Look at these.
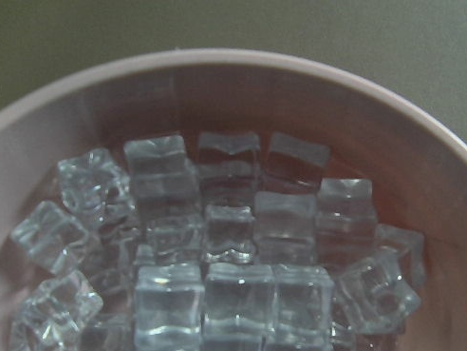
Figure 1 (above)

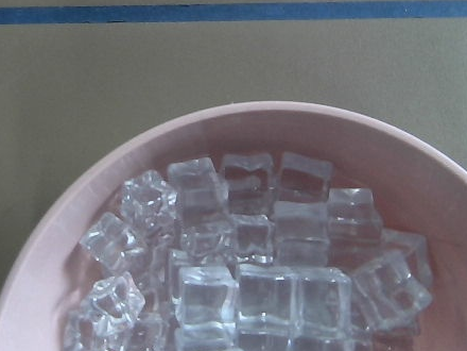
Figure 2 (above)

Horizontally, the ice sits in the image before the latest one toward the left.
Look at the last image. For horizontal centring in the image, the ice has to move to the right.
